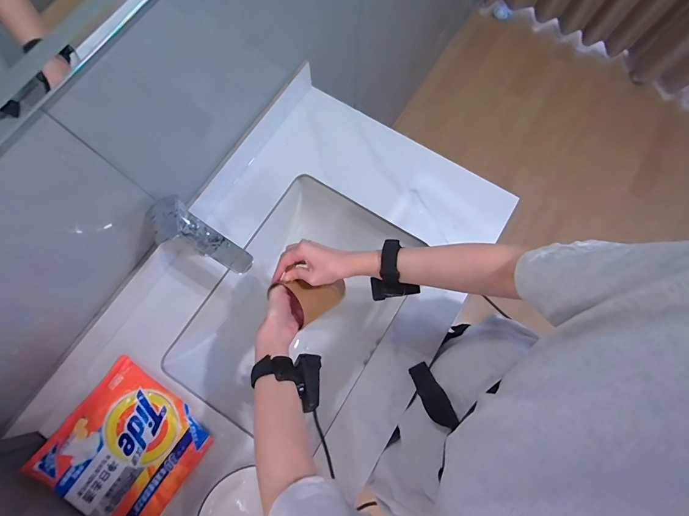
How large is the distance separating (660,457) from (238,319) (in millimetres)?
681

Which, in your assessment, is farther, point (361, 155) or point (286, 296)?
point (361, 155)

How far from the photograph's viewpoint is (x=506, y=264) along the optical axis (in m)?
0.407

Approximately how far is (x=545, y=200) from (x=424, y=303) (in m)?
1.806

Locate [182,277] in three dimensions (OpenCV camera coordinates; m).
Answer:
(-0.298, 0.037, 0.634)

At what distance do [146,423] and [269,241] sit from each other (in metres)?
0.402

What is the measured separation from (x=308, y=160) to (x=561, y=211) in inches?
73.53

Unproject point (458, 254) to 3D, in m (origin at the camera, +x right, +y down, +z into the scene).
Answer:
(0.145, -0.004, 0.437)

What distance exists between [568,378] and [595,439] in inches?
2.07

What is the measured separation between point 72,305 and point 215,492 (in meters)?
0.349

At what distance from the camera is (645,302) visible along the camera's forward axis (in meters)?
0.246

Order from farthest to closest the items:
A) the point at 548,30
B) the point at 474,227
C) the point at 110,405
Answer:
the point at 548,30 > the point at 474,227 > the point at 110,405

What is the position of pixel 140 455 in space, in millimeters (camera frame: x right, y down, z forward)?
(-325, 315, 549)

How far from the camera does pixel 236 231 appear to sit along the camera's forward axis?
2.198ft

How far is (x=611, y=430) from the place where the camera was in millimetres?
205

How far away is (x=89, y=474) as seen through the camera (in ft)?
1.743

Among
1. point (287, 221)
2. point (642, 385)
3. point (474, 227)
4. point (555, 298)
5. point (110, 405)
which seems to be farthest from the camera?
point (287, 221)

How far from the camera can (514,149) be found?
196.1cm

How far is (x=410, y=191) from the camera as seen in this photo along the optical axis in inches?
27.05

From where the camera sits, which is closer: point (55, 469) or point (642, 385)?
point (642, 385)

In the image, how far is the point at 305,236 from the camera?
2.564 ft

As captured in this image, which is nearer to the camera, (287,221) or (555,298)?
(555,298)

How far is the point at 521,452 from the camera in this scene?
0.786 ft
